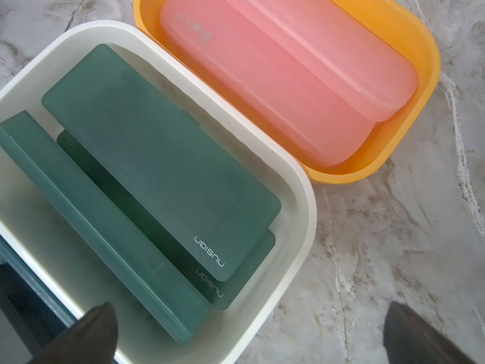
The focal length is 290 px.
**gripper has to go right for the orange bin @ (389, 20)? Write 1 for yes and 0 for no.**
1

**what sideways move puts the gripper in line with the pink case @ (366, 71)?**
right by 3.5 inches

**Looking at the wrist camera feed, what's the up/down separation between the pink case @ (366, 71) and the gripper's pointing line?**
up by 1.7 inches

